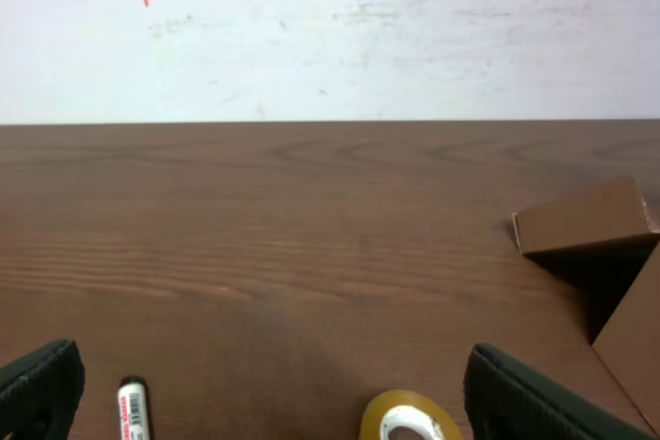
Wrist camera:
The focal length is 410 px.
Q: If a cursor that belongs on the white marker at x=135, y=414 sat on the tape roll at x=400, y=408 instead, which way would it be off, left or right?
A: right
Q: Name the side of the tape roll at x=400, y=408 where the white marker at x=135, y=414 isn't, left or right.
A: right
